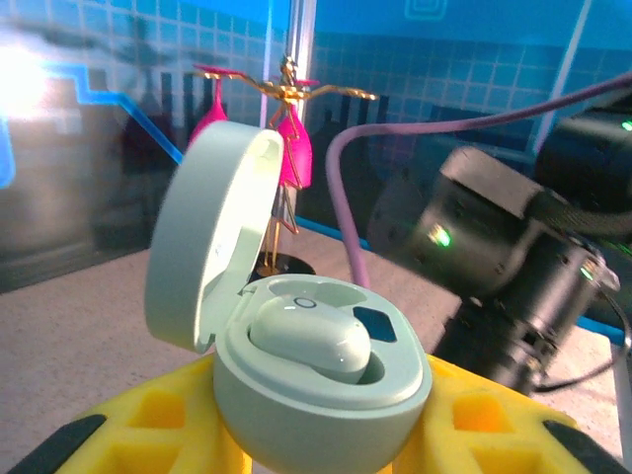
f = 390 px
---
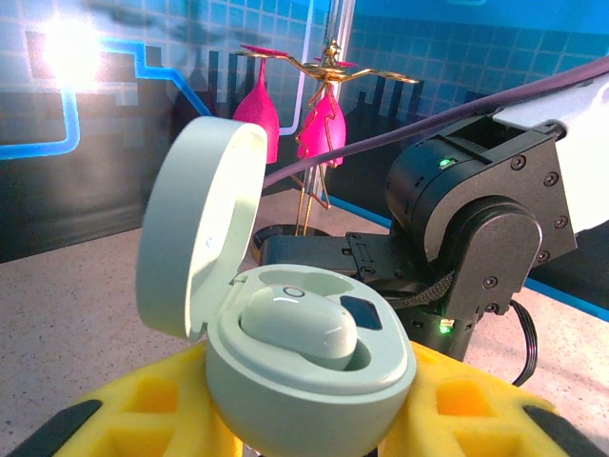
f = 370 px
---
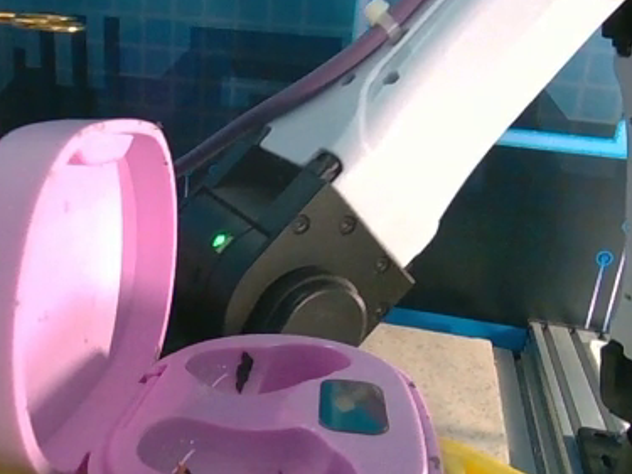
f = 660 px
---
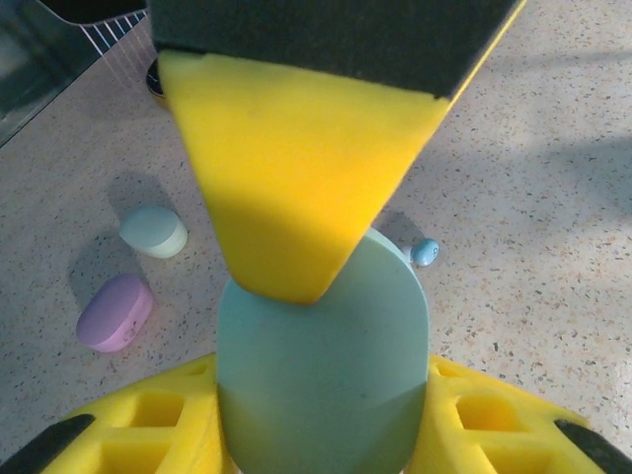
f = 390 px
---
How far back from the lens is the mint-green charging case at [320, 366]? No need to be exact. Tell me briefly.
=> 7 cm from the camera.
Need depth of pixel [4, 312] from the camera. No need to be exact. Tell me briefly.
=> That's 34 cm.
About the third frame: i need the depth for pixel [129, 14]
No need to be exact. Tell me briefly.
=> The camera is 74 cm from pixel [129, 14].
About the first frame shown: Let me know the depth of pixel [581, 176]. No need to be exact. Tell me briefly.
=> It's roughly 20 cm from the lens.
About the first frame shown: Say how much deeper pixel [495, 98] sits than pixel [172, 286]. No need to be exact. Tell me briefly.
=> Pixel [495, 98] sits 60 cm further back.
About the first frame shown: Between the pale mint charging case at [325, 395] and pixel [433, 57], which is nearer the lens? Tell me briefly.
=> the pale mint charging case at [325, 395]
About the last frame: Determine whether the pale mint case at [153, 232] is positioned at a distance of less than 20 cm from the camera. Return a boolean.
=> False
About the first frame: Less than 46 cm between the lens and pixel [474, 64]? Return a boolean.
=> False
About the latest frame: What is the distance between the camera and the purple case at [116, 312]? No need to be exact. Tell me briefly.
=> Its depth is about 28 cm.
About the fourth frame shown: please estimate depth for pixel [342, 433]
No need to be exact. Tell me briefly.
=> Somewhere near 7 cm.
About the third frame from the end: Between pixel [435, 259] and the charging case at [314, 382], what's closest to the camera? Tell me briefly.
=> The charging case at [314, 382], I think.
